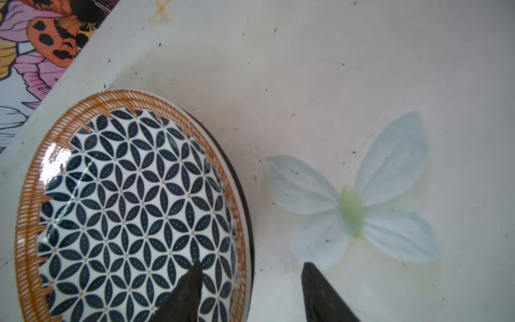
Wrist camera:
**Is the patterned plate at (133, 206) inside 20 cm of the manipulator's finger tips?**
yes

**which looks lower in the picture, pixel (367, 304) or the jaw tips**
pixel (367, 304)

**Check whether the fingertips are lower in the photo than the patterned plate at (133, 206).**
yes

